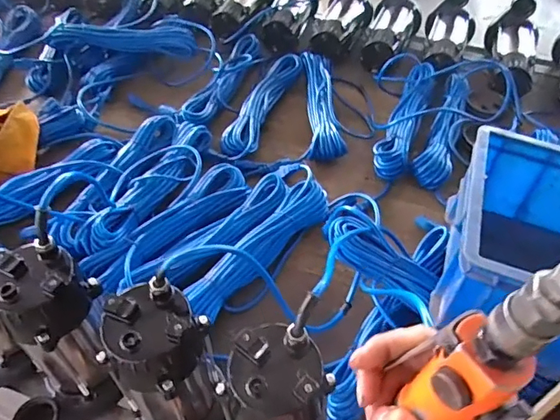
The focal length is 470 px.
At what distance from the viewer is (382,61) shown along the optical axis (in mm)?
1121

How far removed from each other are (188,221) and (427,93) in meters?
0.611

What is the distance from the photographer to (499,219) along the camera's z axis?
75.8 centimetres

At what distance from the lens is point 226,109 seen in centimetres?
106.1

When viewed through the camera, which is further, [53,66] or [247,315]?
[53,66]

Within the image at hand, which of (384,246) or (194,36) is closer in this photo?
(384,246)

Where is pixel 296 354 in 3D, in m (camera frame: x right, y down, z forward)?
(0.015, 0.135, 0.436)

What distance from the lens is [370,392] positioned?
0.281 metres

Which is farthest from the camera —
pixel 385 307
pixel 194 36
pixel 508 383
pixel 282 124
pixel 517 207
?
pixel 194 36

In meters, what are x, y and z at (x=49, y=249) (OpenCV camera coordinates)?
(-0.240, 0.041, 0.489)

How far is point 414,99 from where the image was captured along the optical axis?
1.029m

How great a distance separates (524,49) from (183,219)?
95.1 centimetres

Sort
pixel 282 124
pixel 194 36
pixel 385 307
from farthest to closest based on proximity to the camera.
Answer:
pixel 194 36
pixel 282 124
pixel 385 307

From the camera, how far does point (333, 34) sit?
3.767ft

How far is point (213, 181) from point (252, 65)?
0.430 m

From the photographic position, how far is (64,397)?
598mm

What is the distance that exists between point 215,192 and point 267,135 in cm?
27.4

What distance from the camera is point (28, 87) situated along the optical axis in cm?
108.5

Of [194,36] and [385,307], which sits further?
[194,36]

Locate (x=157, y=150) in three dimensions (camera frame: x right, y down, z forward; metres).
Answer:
(-0.240, -0.116, 0.915)

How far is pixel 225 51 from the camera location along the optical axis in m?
1.188

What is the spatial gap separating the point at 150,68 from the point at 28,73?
27.6cm
